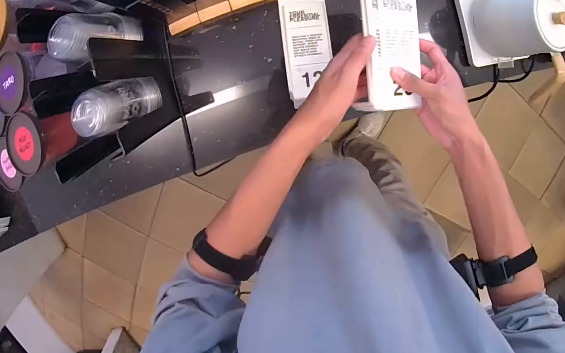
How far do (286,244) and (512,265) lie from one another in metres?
0.288

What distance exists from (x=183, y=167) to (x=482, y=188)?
0.479m

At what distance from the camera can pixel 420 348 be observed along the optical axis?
0.655 ft

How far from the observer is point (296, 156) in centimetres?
34.7

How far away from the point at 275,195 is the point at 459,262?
25.4 cm

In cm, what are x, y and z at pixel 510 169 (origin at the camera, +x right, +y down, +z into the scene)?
(136.2, -4.5, 152.6)

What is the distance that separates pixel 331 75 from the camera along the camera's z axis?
1.030 feet

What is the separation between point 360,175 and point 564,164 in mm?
1977

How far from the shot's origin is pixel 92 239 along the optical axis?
1.649 m

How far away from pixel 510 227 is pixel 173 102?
1.722 ft

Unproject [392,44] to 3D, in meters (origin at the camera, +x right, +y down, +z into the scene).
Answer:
(0.126, -0.159, 0.334)

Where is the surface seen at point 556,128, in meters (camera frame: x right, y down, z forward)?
(1.642, -0.302, 1.344)

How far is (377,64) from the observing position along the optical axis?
33.7 centimetres

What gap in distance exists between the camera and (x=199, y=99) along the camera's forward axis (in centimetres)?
56.1

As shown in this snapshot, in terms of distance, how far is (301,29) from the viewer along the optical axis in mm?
438

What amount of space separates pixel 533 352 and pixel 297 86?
1.488ft

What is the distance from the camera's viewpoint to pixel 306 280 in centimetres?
29.1

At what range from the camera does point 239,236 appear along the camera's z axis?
0.351 metres
